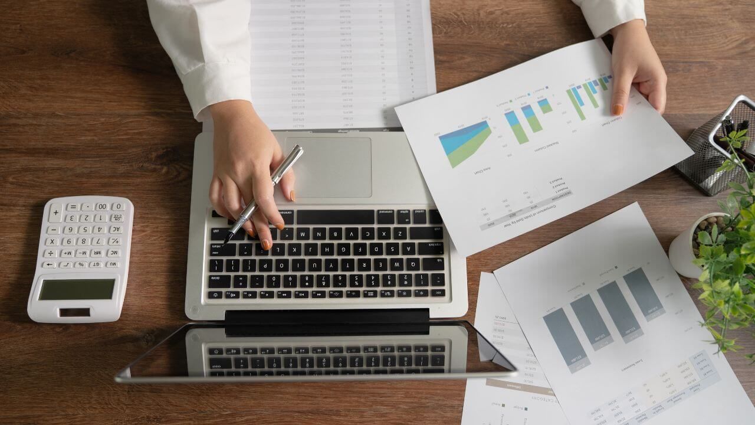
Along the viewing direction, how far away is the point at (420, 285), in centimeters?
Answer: 60.9 centimeters
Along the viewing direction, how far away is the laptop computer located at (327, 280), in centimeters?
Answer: 60.6 centimeters
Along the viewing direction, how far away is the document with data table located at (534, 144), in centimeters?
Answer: 66.1 centimeters
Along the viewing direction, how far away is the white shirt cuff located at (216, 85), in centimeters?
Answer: 63.9 centimeters
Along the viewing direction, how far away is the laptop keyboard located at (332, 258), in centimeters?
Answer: 61.3 centimeters
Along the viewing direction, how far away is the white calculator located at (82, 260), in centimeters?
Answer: 60.7 centimeters
